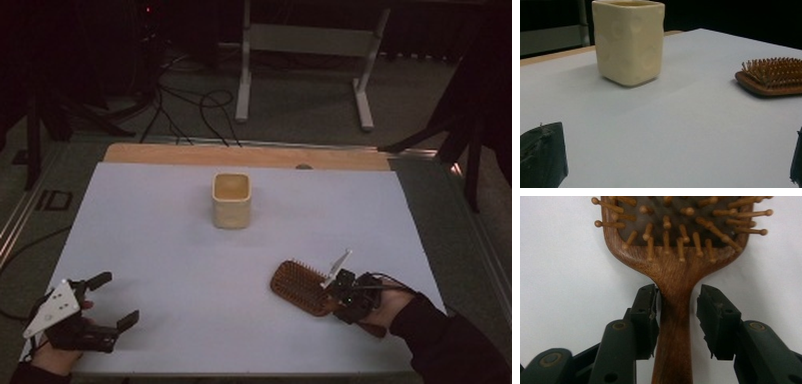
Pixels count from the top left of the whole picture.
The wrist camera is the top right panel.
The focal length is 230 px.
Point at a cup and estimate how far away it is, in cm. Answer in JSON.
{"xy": [629, 42], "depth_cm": 30.1}
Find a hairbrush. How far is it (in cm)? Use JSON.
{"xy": [779, 76], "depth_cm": 33.2}
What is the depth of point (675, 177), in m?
0.20
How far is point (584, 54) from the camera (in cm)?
46.9
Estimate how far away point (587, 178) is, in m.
0.19
